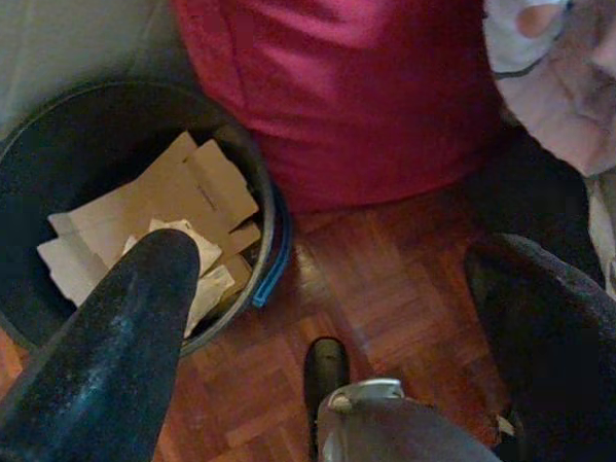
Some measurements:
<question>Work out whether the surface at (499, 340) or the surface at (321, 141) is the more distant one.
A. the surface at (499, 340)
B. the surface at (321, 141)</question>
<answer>B. the surface at (321, 141)</answer>
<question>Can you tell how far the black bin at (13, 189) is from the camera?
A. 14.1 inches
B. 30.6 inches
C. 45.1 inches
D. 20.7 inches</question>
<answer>A. 14.1 inches</answer>
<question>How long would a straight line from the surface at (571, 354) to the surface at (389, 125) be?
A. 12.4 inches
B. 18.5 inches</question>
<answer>A. 12.4 inches</answer>
